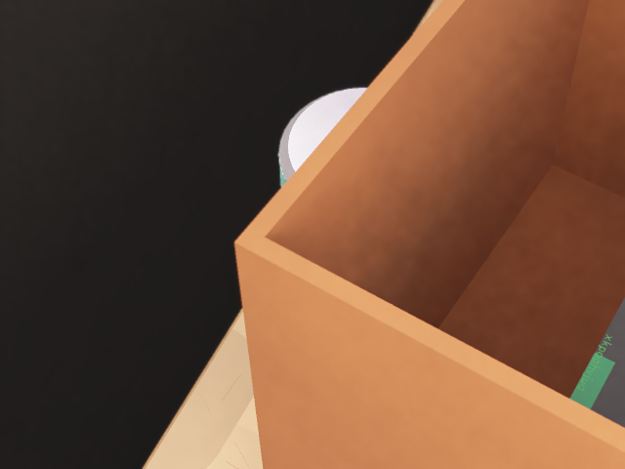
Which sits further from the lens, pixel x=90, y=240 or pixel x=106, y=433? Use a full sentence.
Between pixel x=106, y=433 and pixel x=90, y=240, the more distant from the lens is pixel x=106, y=433.
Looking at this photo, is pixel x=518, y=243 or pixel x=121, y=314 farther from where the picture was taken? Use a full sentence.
Depth comparison of pixel x=518, y=243 and pixel x=121, y=314: the farther is pixel x=121, y=314.
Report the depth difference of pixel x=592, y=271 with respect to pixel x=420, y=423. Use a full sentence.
Subtracting the depth of pixel x=420, y=423 from that of pixel x=592, y=271 gives 0.242 meters.
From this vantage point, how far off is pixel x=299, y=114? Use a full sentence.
The camera's distance to pixel x=299, y=114 comes out to 0.507 meters.
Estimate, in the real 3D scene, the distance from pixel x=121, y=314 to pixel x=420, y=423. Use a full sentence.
Between pixel x=121, y=314 and pixel x=420, y=423, the distance is 1.001 meters.
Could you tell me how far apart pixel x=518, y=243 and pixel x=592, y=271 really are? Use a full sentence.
Taking depth into account, pixel x=518, y=243 and pixel x=592, y=271 are 0.039 meters apart.
